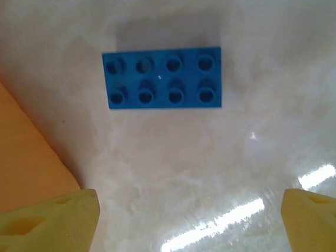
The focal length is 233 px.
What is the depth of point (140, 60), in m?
0.120
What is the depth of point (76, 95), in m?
0.152
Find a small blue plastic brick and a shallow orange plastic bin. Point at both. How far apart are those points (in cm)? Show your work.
Small blue plastic brick: at (162, 78), depth ≈ 12.2 cm
Shallow orange plastic bin: at (24, 164), depth ≈ 13.0 cm
Difference in the image plane ≈ 9.2 cm
Depth difference = 13.0 - 12.2 = 0.8 cm
Distance = √(difference in the image plane² + depth difference²) = √(9.2² + 0.8²) = 9.2 cm
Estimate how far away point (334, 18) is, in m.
0.121
